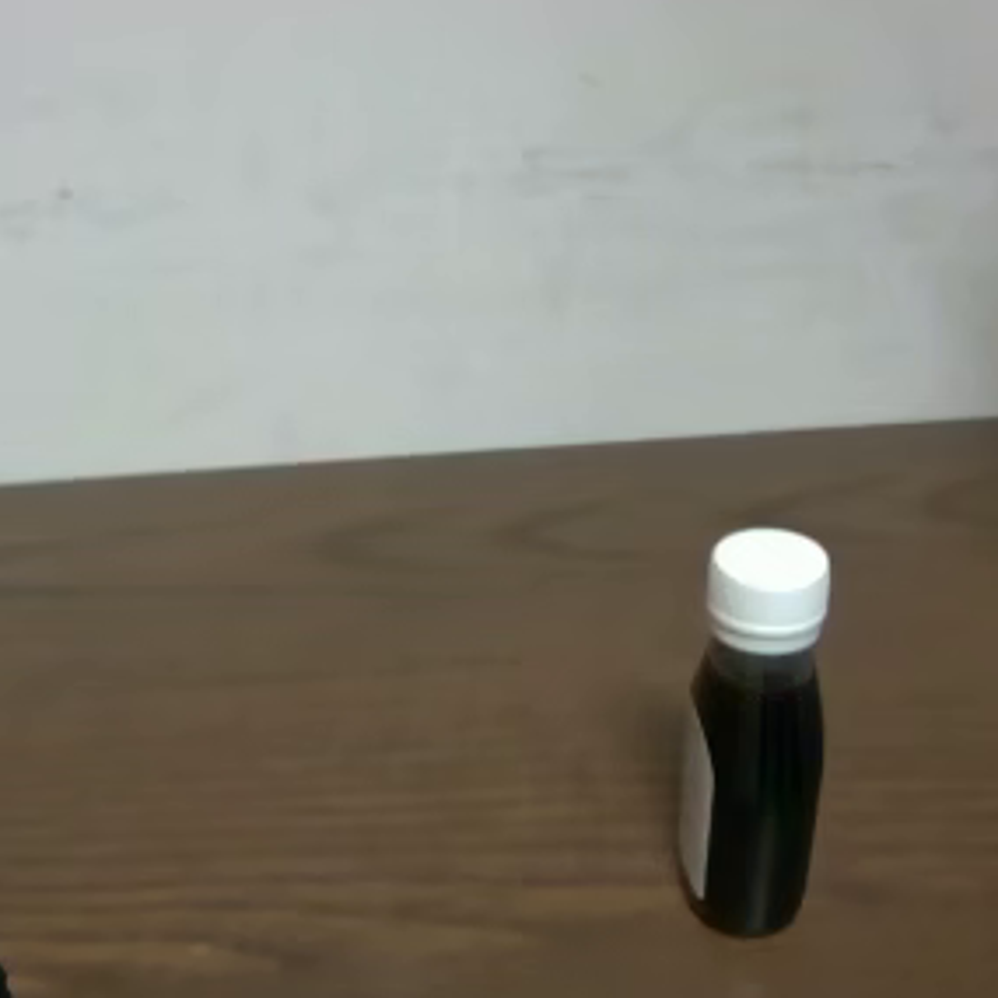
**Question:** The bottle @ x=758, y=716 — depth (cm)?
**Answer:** From the lens, the bottle @ x=758, y=716 is about 28.9 centimeters away.

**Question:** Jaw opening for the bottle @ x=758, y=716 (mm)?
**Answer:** Measured across, the bottle @ x=758, y=716 comes to 34 millimeters.

